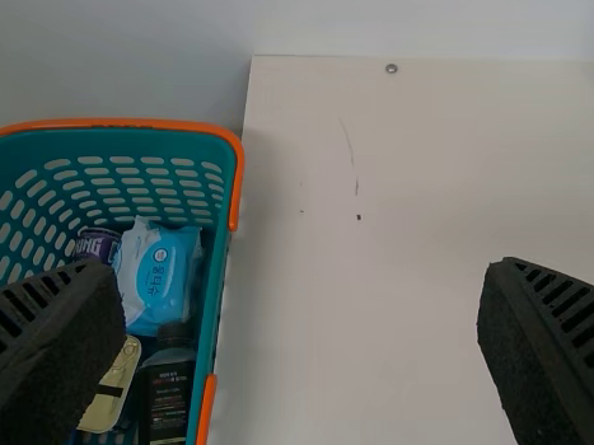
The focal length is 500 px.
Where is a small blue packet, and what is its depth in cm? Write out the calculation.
Location: (155, 261)
Opposite edges: (144, 334), (163, 226)
Span in the image = sqrt((163 - 144)^2 + (334 - 226)^2) = 110 px
Physical span: about 13.1 cm
Depth = focal length * physical span / span in the image = 500 * 13.1 / 110 = 59.5 cm
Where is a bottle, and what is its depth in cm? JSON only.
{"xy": [167, 373], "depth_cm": 50.0}
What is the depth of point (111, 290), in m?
0.110
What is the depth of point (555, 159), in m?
0.535
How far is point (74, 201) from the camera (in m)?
0.576
